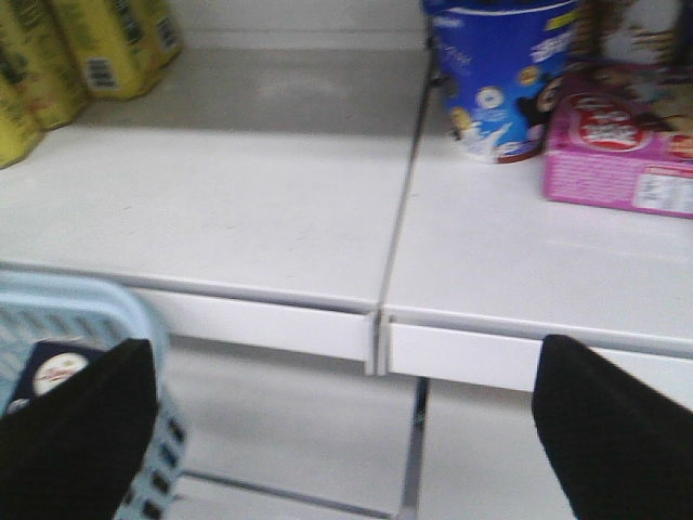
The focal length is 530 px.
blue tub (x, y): (504, 76)
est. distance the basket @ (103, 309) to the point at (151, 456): 85 mm.
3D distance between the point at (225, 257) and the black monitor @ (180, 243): No black monitor in this image.
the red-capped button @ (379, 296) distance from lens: Red-capped button not found.
